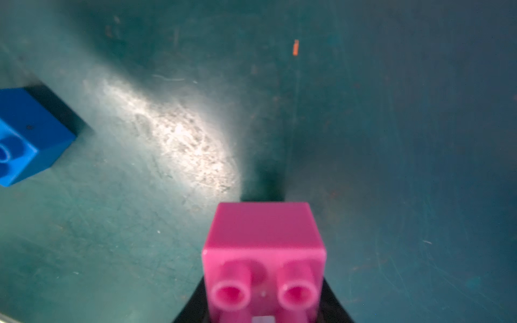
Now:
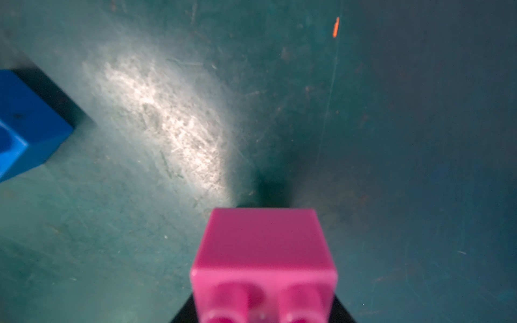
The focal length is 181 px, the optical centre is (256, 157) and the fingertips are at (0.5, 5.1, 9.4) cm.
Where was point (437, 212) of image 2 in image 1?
[400, 205]
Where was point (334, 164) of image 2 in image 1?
[304, 163]
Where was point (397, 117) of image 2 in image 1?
[356, 122]
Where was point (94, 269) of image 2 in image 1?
[94, 263]
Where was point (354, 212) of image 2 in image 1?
[326, 206]
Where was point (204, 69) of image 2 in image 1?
[186, 84]
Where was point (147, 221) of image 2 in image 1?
[141, 218]
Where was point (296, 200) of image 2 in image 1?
[272, 196]
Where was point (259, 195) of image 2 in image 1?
[240, 192]
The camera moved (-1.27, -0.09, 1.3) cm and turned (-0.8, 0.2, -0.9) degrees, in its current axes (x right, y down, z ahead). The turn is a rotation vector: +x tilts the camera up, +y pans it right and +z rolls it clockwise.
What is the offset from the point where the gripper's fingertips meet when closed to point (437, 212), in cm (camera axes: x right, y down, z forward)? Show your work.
In image 1: (400, 205)
Lens distortion: small
Without the rotation = (400, 205) rotated by (0.8, -0.2, 0.9) degrees = (398, 204)
Shift in x = 398 - 437 = -39 px
Pixels from centre = 398 - 256 = 142 px
Depth = (focal length * move right - pixels from centre * move ahead) / shift = (181 * (-1.27) - 142 * 1.3) / (-39) = (-229.87 - 184.6) / (-39) = -414.47 / (-39) = 10.6 cm
Right of the camera ≈ 10.6 cm
Down from the camera ≈ 3.0 cm
From the fingertips = (right, down, depth) - fingertips = (10.6, 3.0, 10.6) - (0.5, 5.1, 9.4) = (10.1, -2.1, 1.2) cm
Between the fingers? no
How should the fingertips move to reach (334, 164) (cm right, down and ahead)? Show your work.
In image 1: (304, 163)
Lens distortion: small
Without the rotation = (304, 163) rotated by (0.8, -0.2, 0.9) degrees = (303, 161)
Shift in x = 303 - 334 = -31 px
Pixels from centre = 303 - 256 = 47 px
Depth = (focal length * move right - pixels from centre * move ahead) / shift = (181 * (-1.27) - 47 * 1.3) / (-31) = (-229.87 - 61.1) / (-31) = -290.97 / (-31) = 9.4 cm
Right of the camera = (x - centre x) * depth / focal length = (334 - 256) * 9.4 / 181 = 4.1 cm
Down from the camera = (y - centre y) * depth / focal length = (164 - 157) * 9.4 / 181 = 0.4 cm
From the fingertips = (right, down, depth) - fingertips = (4.1, 0.4, 9.4) - (0.5, 5.1, 9.4) = (3.6, -4.7, 0.0) cm
Between the fingers? no
